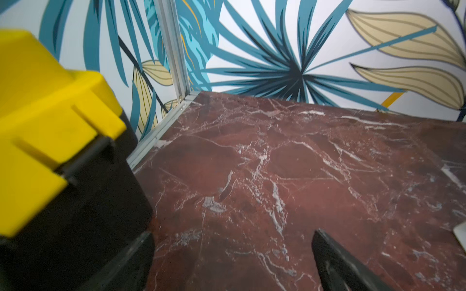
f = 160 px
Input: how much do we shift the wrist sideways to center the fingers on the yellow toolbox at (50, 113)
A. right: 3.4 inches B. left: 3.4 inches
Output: B.
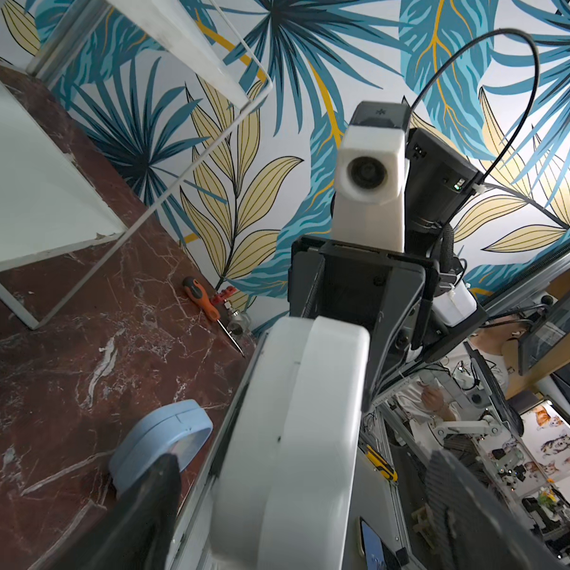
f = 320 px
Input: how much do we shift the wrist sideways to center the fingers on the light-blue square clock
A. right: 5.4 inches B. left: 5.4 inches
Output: B.
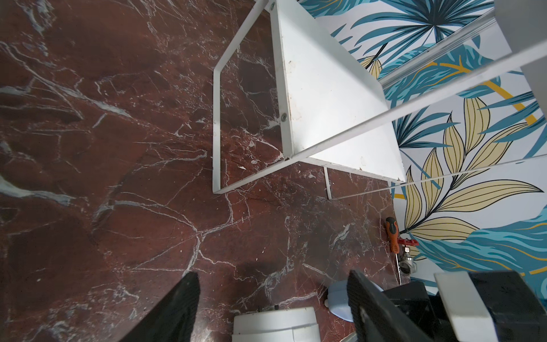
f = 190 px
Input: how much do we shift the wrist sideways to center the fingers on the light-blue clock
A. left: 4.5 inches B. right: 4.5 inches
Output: B.
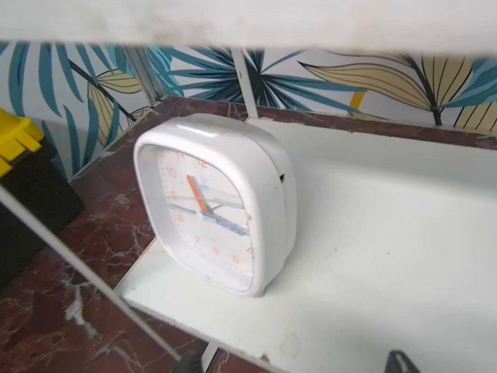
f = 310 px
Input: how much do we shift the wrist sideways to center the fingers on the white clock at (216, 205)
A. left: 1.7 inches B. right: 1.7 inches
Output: A.
